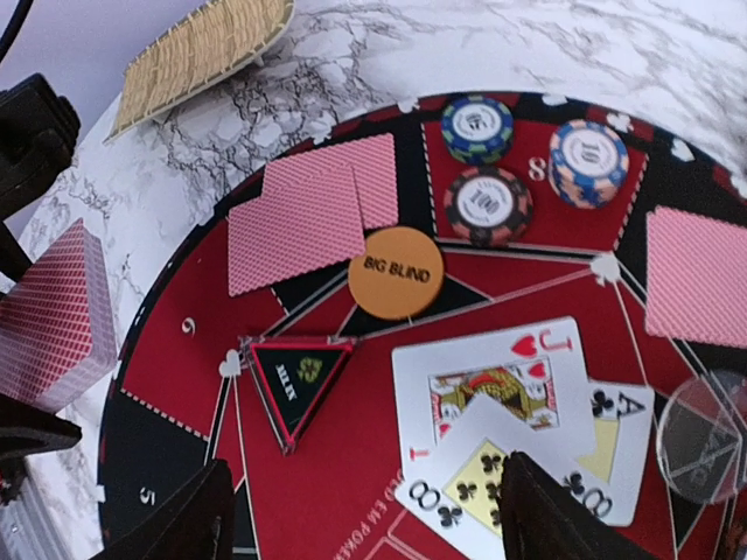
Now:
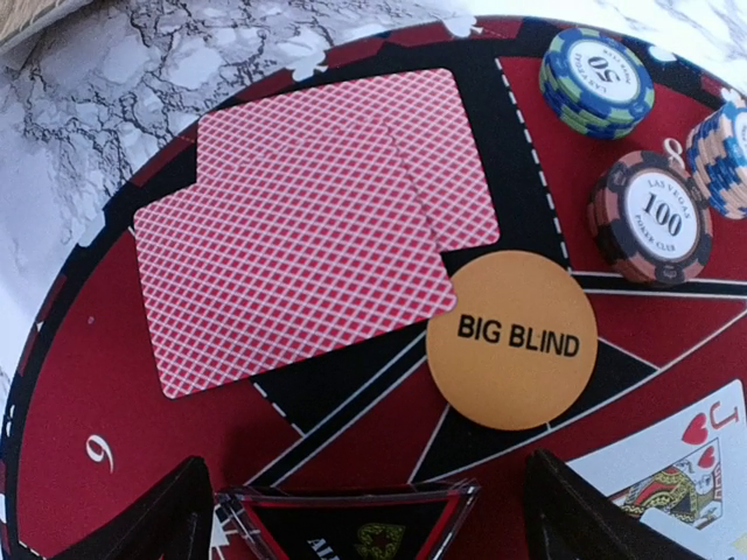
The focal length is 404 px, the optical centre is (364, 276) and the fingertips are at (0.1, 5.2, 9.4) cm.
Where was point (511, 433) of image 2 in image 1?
[387, 321]
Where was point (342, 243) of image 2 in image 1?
[320, 223]
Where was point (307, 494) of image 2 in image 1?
[281, 342]
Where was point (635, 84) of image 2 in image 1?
[497, 127]
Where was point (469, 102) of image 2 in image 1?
[399, 151]
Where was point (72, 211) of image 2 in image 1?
[196, 208]
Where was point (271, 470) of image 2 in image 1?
[269, 332]
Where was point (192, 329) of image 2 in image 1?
[247, 263]
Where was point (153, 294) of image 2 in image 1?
[232, 248]
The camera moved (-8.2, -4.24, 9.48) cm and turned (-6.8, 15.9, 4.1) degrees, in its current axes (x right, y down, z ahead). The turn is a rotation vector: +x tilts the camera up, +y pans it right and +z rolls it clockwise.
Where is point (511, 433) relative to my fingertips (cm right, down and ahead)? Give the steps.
Match in image 1: (387, 321)
Lens distortion: large, but it has little effect on this depth
With the camera's turn undone = (387, 321) rotated by (6.8, -15.9, -4.1) degrees = (275, 275)
Disparity in x = 275 − 511 = -236 px
Pixels from centre = 275 − 364 = -89 px
Depth = (focal length × move right − pixels from centre × move ahead) ÷ disparity = (404 × (-8.2) − (-89) × 9.48) ÷ (-236) = (-3312.8 − (-843.72)) ÷ (-236) = -2469.08 ÷ (-236) = 10.5 cm
Right of the camera ≈ 4.3 cm
Down from the camera ≈ 4.5 cm
Offset = (right, down, depth) − fingertips = (4.3, 4.5, 10.5) − (0.1, 5.2, 9.4) = (4.2, -0.7, 1.1) cm
Between the fingers? maybe
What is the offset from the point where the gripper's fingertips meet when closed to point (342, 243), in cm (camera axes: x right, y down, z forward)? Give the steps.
Match in image 1: (320, 223)
Lens distortion: small
With the camera's turn undone = (320, 223) rotated by (6.8, -15.9, -4.1) degrees = (191, 175)
Disparity in x = 191 − 342 = -151 px
Pixels from centre = 191 − 364 = -173 px
Depth = (focal length × move right − pixels from centre × move ahead) ÷ disparity = (404 × (-8.2) − (-173) × 9.48) ÷ (-151) = (-3312.8 − (-1640.04)) ÷ (-151) = -1672.76 ÷ (-151) = 11.1 cm
Right of the camera = (x − centre x) × depth ÷ focal length = (342 − 364) × 11.1 ÷ 404 = -0.6 cm
Down from the camera = (y − centre y) × depth ÷ focal length = (243 − 276) × 11.1 ÷ 404 = -0.9 cm
Offset = (right, down, depth) − fingertips = (-0.6, -0.9, 11.1) − (0.1, 5.2, 9.4) = (-0.7, -6.1, 1.7) cm
Between the fingers? no
